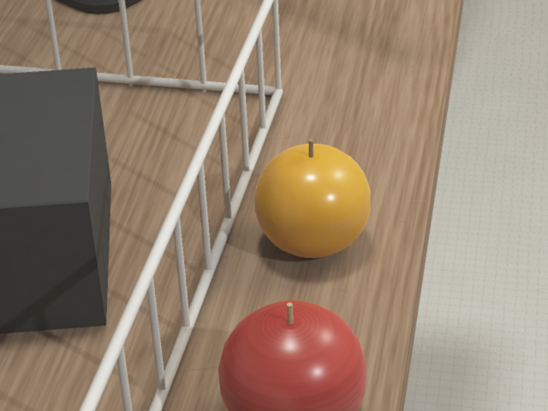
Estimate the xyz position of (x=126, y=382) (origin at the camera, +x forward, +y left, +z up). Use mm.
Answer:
(576, 62, -75)

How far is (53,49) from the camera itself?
2.848ft

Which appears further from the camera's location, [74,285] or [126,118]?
[126,118]

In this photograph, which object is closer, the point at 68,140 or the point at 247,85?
the point at 68,140

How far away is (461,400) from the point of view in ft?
5.225

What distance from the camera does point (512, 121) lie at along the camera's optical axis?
2.063 metres

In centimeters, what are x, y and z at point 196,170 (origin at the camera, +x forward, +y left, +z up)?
(65.8, 3.7, 1.7)

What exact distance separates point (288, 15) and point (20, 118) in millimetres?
291

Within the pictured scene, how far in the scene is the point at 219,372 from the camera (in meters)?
0.604

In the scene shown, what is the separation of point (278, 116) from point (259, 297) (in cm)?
17.2

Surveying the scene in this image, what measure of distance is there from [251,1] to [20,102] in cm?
28.7

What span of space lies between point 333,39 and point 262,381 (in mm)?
382

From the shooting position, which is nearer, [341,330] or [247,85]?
[341,330]

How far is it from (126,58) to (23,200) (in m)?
0.238

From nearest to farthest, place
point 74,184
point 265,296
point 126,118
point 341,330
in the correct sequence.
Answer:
1. point 341,330
2. point 74,184
3. point 265,296
4. point 126,118

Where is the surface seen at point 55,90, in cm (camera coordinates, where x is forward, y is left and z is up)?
(72.1, 11.6, 6.1)

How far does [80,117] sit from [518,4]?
176.4 centimetres

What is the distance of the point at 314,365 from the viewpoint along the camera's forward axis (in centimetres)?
58.0

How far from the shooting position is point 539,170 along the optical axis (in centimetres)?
195.7

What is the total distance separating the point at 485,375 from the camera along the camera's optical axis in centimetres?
162.4

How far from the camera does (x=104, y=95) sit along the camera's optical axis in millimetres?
865

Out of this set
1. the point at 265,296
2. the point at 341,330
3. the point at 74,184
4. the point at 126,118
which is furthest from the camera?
the point at 126,118

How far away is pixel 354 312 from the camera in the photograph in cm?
68.8
